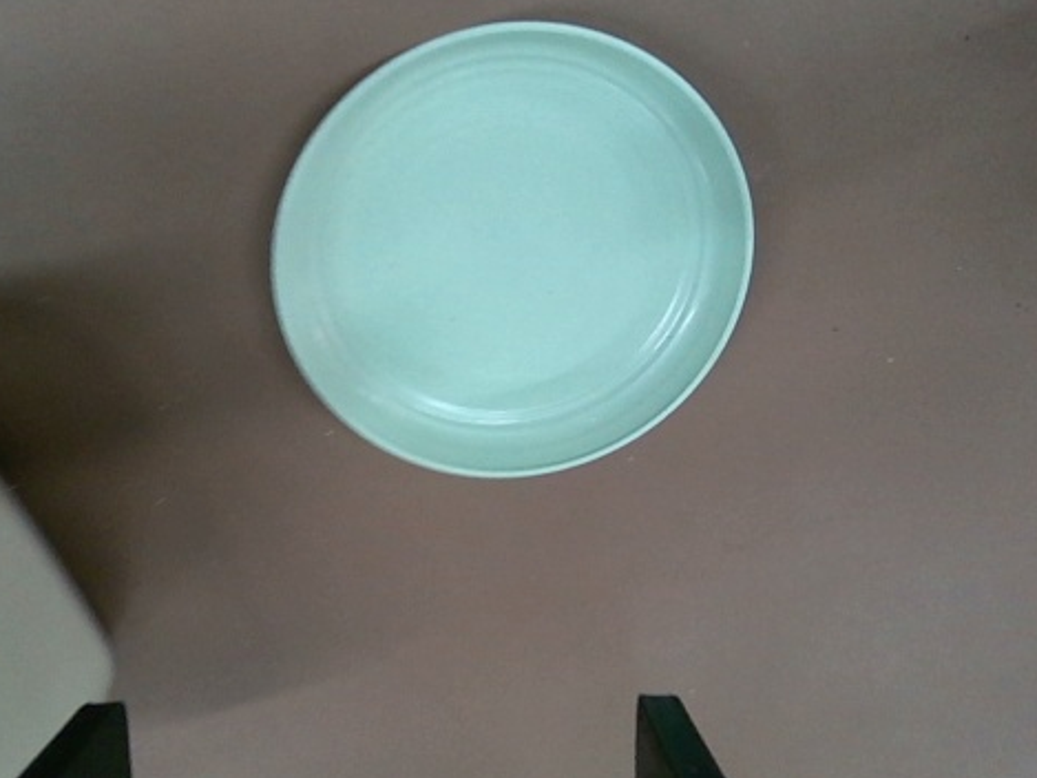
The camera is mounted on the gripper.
Query: Set the gripper width for the mint-green plate: how wide is it? No need to be exact. Say it as you would aloud.
Result: Twenty centimetres.
